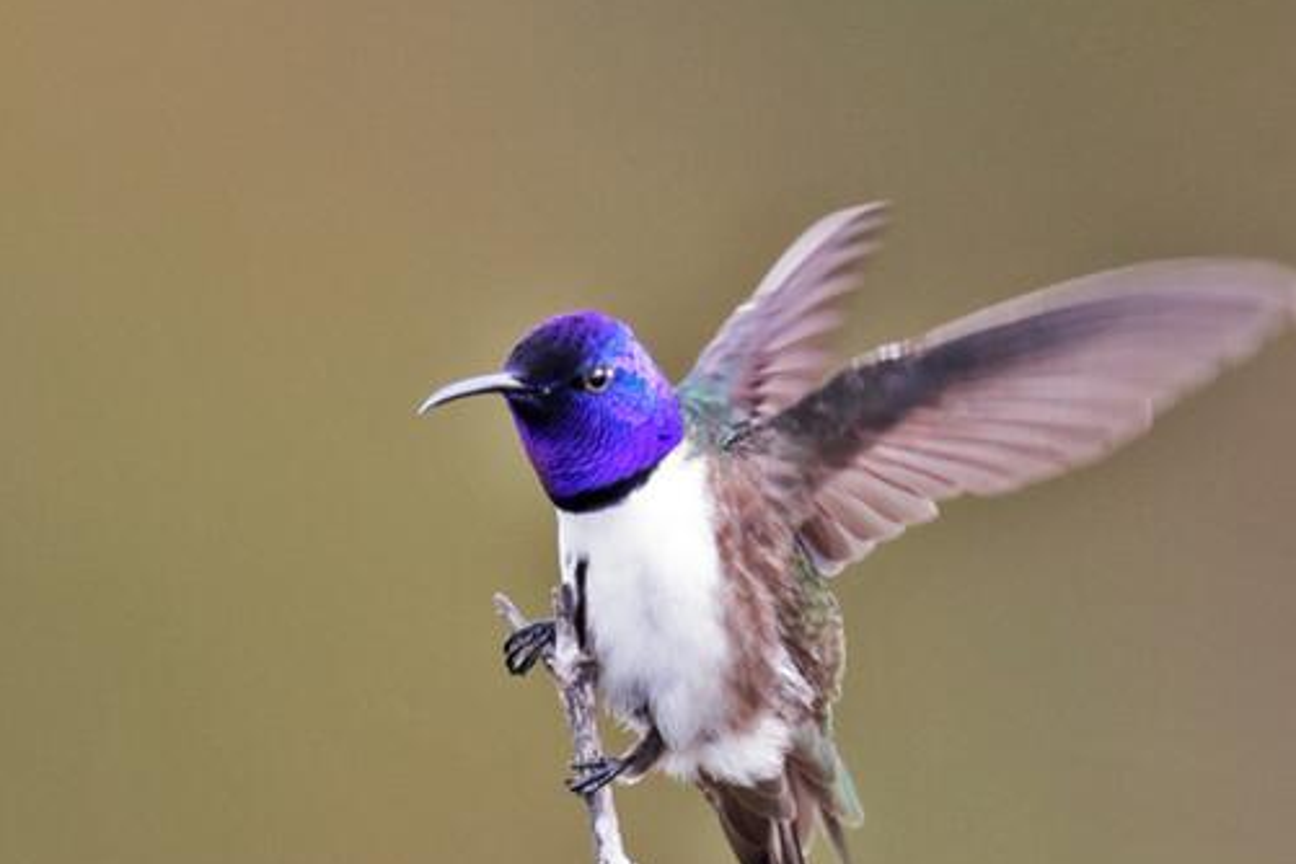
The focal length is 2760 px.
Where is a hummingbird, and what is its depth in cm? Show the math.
Position in the image: (810, 505)
Opposite edges: (570, 785), (1276, 265)
Apparent size = sqrt((1276 - 570)^2 + (785 - 265)^2) = 877 px
True size: about 12.0 cm
Distance from the camera = focal length * true size / apparent size = 2760 * 12.0 / 877 = 37.8 cm
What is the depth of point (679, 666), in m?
0.38
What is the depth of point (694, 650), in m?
0.38
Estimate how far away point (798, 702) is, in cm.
40.0
